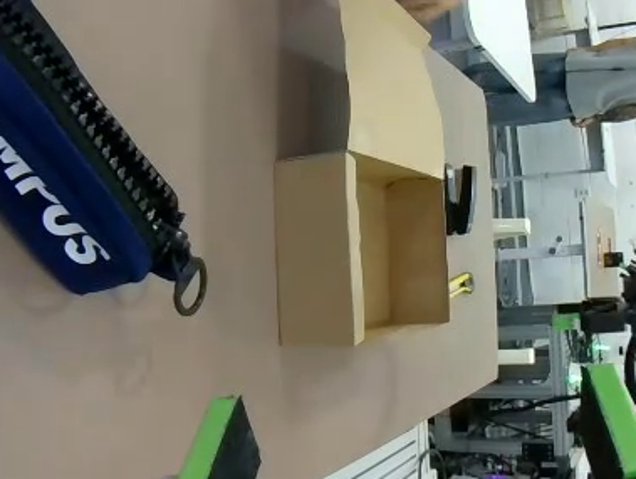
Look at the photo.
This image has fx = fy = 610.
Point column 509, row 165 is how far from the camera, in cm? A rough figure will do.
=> 401 cm
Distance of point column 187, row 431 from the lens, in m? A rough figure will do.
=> 0.48 m
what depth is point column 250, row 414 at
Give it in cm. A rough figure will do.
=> 54 cm
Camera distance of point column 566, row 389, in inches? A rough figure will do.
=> 99 in
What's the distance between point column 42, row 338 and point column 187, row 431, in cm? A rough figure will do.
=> 16 cm
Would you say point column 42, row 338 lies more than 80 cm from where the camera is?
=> nope
